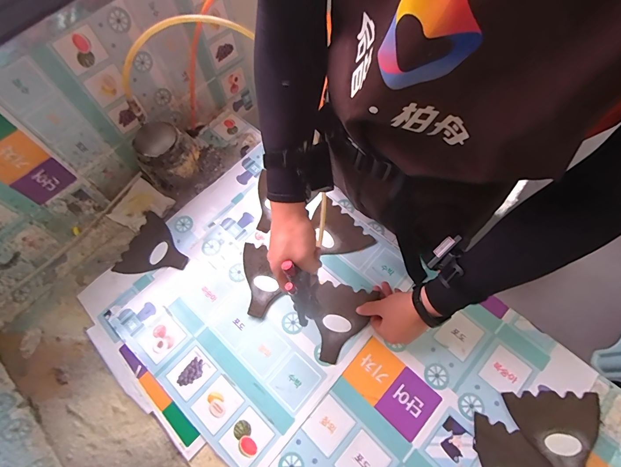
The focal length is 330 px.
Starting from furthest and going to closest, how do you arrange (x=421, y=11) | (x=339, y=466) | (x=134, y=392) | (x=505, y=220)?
(x=134, y=392)
(x=339, y=466)
(x=505, y=220)
(x=421, y=11)

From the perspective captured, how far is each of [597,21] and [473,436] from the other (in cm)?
53.6

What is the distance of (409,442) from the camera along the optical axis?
500 mm

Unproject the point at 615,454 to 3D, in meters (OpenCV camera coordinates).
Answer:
(0.454, 0.329, 0.490)

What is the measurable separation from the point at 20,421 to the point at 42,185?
0.40 meters

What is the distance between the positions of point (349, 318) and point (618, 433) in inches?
17.22

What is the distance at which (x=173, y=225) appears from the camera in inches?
26.93

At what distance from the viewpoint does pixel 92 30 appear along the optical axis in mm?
522

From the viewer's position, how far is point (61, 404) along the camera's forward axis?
554 millimetres

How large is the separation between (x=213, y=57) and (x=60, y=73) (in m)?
0.30

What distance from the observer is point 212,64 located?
0.73 m

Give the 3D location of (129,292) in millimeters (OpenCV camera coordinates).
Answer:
(-343, 112, 623)

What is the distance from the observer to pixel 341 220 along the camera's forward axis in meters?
0.66

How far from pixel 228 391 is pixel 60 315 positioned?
35.9 centimetres

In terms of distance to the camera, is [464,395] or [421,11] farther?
[464,395]

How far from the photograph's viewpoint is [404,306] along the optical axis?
0.51 meters

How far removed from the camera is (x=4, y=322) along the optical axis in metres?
0.62

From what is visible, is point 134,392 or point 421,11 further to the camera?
point 134,392

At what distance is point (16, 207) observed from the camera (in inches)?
23.06

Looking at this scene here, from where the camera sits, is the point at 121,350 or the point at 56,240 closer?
the point at 121,350

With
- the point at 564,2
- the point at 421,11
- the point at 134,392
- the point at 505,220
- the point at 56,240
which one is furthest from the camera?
the point at 56,240

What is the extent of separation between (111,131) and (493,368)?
2.647ft

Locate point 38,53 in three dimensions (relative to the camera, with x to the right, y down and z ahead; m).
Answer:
(-0.403, -0.267, 0.487)
